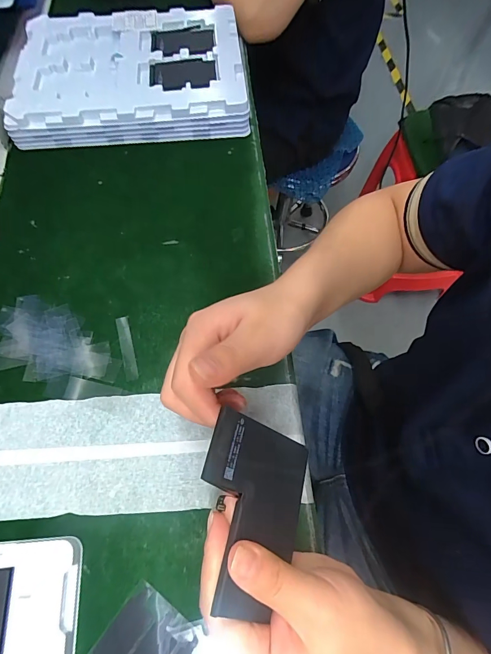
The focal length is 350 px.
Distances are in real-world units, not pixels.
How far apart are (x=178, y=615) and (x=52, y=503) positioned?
120mm

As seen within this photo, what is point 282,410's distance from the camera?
288 millimetres

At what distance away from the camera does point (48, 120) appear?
1.323 feet

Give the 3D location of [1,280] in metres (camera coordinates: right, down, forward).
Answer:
(-0.236, -0.043, 0.335)

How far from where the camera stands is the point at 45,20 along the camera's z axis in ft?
1.569

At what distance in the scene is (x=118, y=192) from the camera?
40.1 cm

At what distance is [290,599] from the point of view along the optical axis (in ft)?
0.497

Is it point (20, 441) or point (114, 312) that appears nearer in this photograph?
point (20, 441)

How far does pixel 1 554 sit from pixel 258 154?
0.452m

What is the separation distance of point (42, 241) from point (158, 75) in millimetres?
249

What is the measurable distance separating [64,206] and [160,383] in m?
0.238

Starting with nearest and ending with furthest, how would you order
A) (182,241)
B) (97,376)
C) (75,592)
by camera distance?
(75,592) < (97,376) < (182,241)

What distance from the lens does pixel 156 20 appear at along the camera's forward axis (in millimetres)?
486

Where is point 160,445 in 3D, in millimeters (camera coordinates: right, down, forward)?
(-68, 95, 272)

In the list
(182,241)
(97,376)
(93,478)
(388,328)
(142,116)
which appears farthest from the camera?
(388,328)

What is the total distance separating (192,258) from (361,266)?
0.162 metres

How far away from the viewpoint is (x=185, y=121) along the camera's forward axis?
1.380 feet

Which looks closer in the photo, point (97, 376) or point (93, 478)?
point (93, 478)

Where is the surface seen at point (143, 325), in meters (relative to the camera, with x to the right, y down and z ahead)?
(-0.095, 0.000, 0.322)

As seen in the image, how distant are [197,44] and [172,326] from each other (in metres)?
0.385

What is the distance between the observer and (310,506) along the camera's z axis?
0.835 ft

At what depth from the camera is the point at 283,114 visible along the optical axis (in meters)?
0.763
